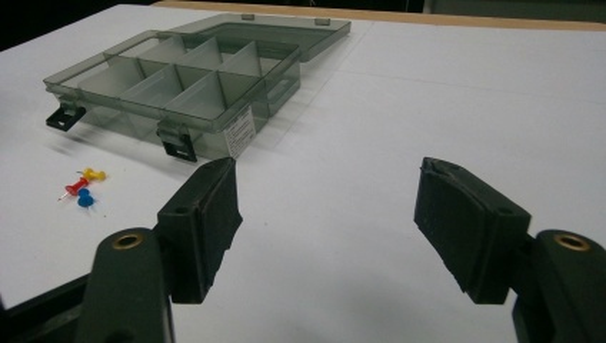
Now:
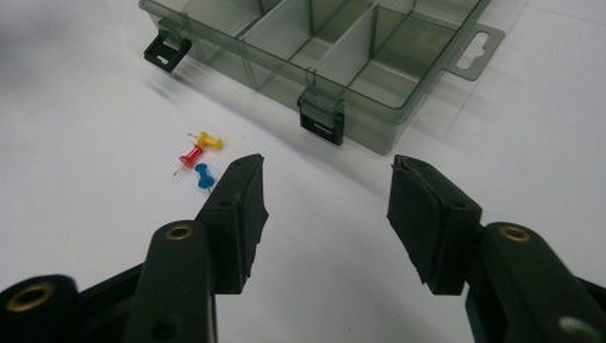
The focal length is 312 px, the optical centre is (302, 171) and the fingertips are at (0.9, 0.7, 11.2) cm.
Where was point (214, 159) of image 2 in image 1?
[96, 187]
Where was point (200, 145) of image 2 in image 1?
[86, 178]
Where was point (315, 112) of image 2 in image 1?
[170, 137]
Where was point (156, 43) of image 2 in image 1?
[58, 113]
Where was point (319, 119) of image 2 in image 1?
[173, 142]
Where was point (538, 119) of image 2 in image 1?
[338, 129]
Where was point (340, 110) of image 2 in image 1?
[185, 132]
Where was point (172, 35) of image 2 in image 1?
[71, 106]
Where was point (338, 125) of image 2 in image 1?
[185, 143]
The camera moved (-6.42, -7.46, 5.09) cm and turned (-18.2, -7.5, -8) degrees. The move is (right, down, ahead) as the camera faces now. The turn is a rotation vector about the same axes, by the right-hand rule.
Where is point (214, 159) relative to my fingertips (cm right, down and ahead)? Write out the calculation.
Match in image 1: (96, 187)
Lens distortion: small
With the camera's turn undone = (96, 187) rotated by (18.2, 7.5, 8) degrees = (149, 63)
Parallax in y = 63 − 159 = -96 px
Pixels from centre = 63 − 171 = -108 px
Depth = (focal length × move down − pixels from centre × move ahead) / parallax = (312 × (-7.46) − (-108) × 5.09) / (-96) = (-2327.52 − (-549.72)) / (-96) = -1777.8 / (-96) = 18.5 cm
Right of the camera = (x − centre x) × depth / focal length = (214 − 302) × 18.5 / 312 = -5.2 cm
Down from the camera = (y − centre y) × depth / focal length = (159 − 171) × 18.5 / 312 = -0.7 cm
From the fingertips = (right, down, depth) − fingertips = (-5.2, -0.7, 18.5) − (0.9, 0.7, 11.2) = (-6.1, -1.4, 7.3) cm
Between the fingers? no
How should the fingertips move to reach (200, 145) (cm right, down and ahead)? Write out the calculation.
Match in image 1: (86, 178)
Lens distortion: small
With the camera's turn undone = (86, 178) rotated by (18.2, 7.5, 8) degrees = (139, 52)
Parallax in y = 52 − 145 = -93 px
Pixels from centre = 52 − 171 = -119 px
Depth = (focal length × move down − pixels from centre × move ahead) / parallax = (312 × (-7.46) − (-119) × 5.09) / (-93) = (-2327.52 − (-605.71)) / (-93) = -1721.81 / (-93) = 18.5 cm
Right of the camera = (x − centre x) × depth / focal length = (200 − 302) × 18.5 / 312 = -6.0 cm
Down from the camera = (y − centre y) × depth / focal length = (145 − 171) × 18.5 / 312 = -1.5 cm
From the fingertips = (right, down, depth) − fingertips = (-6.0, -1.5, 18.5) − (0.9, 0.7, 11.2) = (-6.9, -2.2, 7.3) cm
Between the fingers? no
